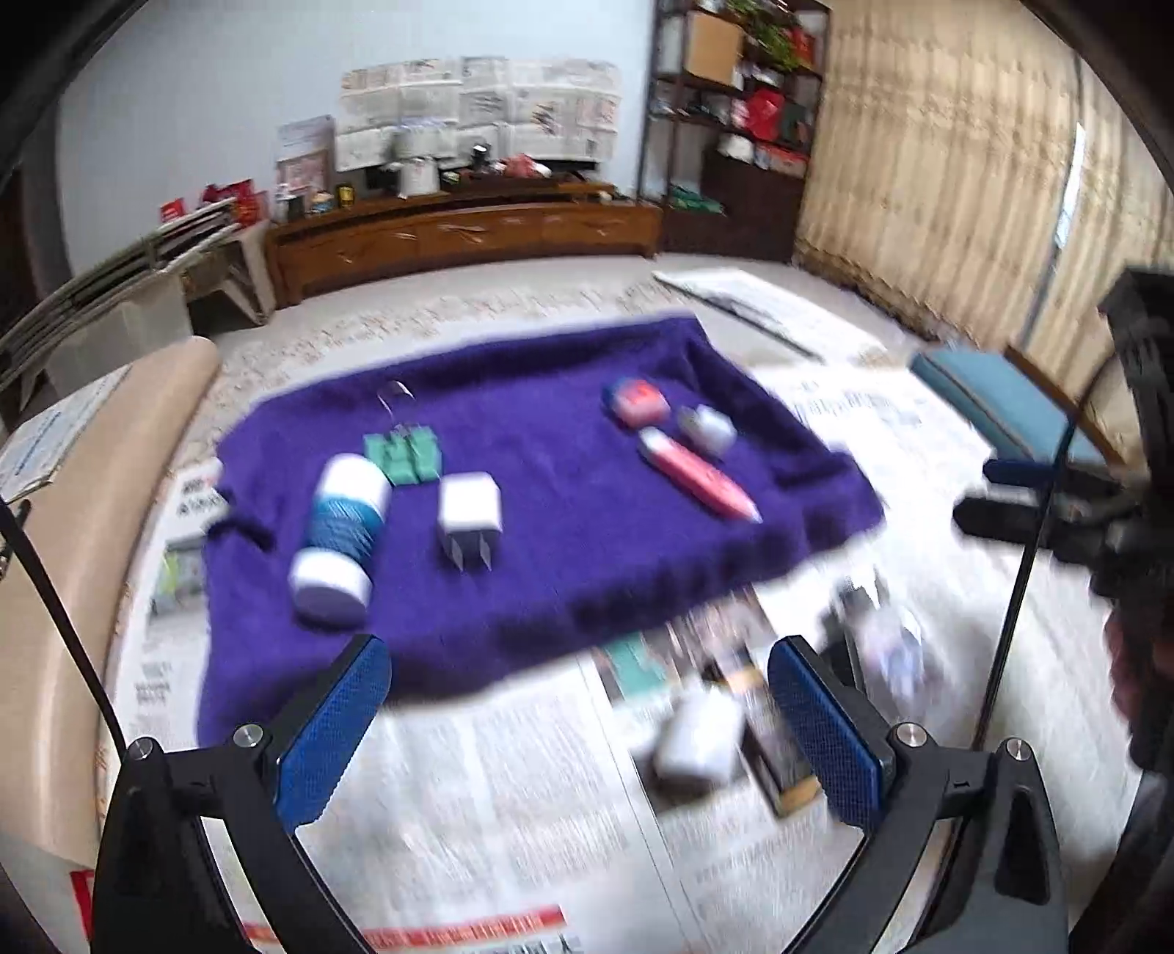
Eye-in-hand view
Operator: Printed on a clear overhead transparency and flipped over, which side of the blue lid at pixel (635,401) would the green binder clip at pixel (404,456) show up on, right or left?
A: left
B: right
Robot: B
Operator: Should I tell a person facing the camera to turn to their right from the white charger plug at pixel (470,518) to find the pink tube at pixel (694,474)?
A: yes
B: no
Robot: B
Operator: If the image were rotated 90 degrees clockwise, would the white charger plug at pixel (470,518) be below or above the pink tube at pixel (694,474)?
A: below
B: above
Robot: B
Operator: Assuming the small white bottle at pixel (698,738) and the pink tube at pixel (694,474) were identical in real size, which would cover fewer pixels, the small white bottle at pixel (698,738) or the pink tube at pixel (694,474)?
A: the small white bottle
B: the pink tube
Robot: B
Operator: If the blue-and-white balm bottle at pixel (342,525) is to end up where the small white bottle at pixel (698,738) is now, must it go right or left in the camera view?
A: left
B: right
Robot: B
